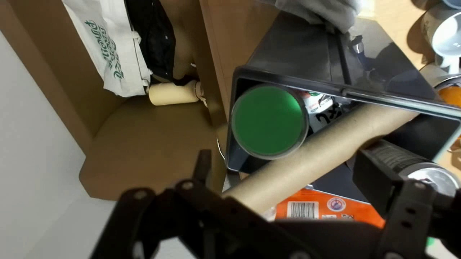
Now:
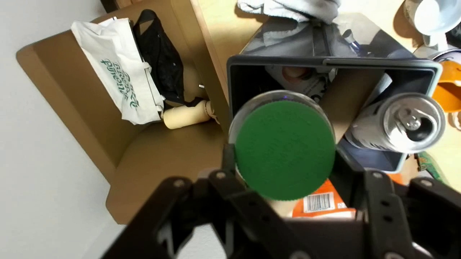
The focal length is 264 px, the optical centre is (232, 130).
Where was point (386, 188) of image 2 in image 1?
on the gripper
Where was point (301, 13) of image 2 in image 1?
[317, 14]
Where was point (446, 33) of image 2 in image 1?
[460, 58]
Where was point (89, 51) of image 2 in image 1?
[72, 9]
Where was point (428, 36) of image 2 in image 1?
[442, 57]
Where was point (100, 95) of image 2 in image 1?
[81, 59]
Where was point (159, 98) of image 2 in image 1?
[146, 72]
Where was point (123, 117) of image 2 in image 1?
[105, 86]
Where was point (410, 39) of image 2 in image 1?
[421, 55]
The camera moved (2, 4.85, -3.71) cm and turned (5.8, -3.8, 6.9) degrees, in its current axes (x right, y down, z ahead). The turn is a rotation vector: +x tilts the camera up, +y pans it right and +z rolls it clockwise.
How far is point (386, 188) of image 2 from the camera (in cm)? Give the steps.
Same point in image 1: it moves with the camera, so can't triangulate
Depth ≈ 11.1 cm
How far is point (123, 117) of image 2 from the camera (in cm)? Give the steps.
Same point in image 1: (105, 86)
Lens distortion: small
With the camera's turn undone = (105, 86) rotated by (-5.8, 3.8, -6.9) degrees = (124, 128)
Disparity in y = 128 - 117 = 11 px
Pixels from centre = 128 - 130 = -2 px
Depth = (focal length × move down - pixels from centre × move ahead) / disparity = (264 × 4.85 - (-2) × (-3.71)) / 11 = (1280.4 - 7.42) / 11 = 1272.98 / 11 = 115.7 cm
